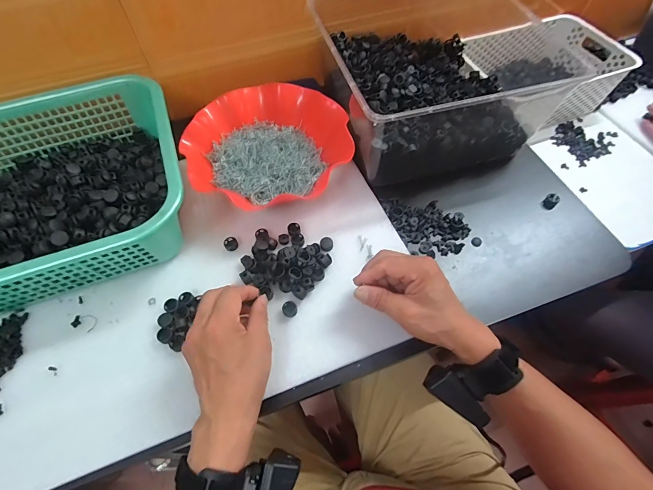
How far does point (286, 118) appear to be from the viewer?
547 mm

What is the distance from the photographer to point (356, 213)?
477mm

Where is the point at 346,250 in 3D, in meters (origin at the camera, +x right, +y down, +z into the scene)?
(0.026, 0.008, 0.448)

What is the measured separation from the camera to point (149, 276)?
433 millimetres

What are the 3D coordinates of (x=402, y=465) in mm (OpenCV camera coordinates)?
(100, 291, 457)

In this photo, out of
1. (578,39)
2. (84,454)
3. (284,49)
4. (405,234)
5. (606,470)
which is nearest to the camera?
(606,470)

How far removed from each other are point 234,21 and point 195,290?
421 millimetres

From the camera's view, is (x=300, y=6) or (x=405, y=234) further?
(x=300, y=6)

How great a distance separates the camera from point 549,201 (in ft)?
1.640

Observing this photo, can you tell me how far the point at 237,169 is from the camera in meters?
0.485

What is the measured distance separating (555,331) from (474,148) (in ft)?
1.807

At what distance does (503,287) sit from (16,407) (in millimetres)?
560

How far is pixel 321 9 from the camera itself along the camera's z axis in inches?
23.51

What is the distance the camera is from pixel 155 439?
351mm

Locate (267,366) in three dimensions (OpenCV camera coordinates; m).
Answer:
(-0.057, 0.118, 0.334)

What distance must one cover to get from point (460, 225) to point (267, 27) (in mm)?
439

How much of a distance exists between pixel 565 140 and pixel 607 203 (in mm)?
153

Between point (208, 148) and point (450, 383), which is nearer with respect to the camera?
point (450, 383)

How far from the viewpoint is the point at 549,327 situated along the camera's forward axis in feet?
2.633

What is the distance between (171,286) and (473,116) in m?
0.518

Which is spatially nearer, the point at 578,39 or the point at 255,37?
the point at 255,37

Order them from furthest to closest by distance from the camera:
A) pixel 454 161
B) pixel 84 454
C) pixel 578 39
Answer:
pixel 578 39, pixel 454 161, pixel 84 454

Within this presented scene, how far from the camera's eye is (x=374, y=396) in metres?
0.512
